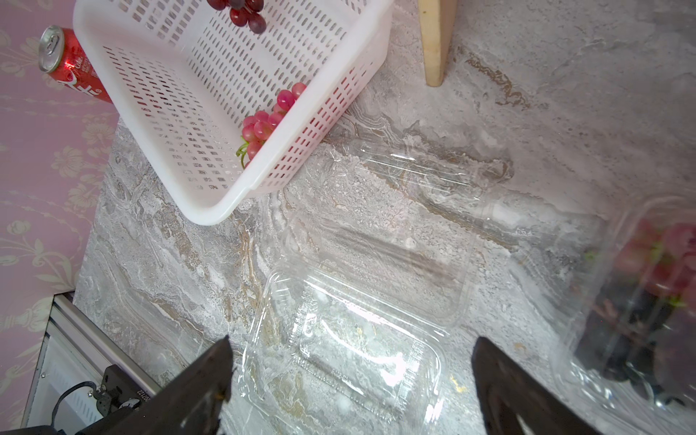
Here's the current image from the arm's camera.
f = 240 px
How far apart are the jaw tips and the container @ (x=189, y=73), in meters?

About 0.435 meters

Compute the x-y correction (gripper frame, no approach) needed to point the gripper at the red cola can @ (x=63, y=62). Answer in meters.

0.334 meters to the left and 0.107 meters up

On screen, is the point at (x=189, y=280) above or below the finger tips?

Above

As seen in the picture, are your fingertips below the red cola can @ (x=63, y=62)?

Yes

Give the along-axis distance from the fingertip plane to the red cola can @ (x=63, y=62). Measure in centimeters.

About 26.2 centimeters

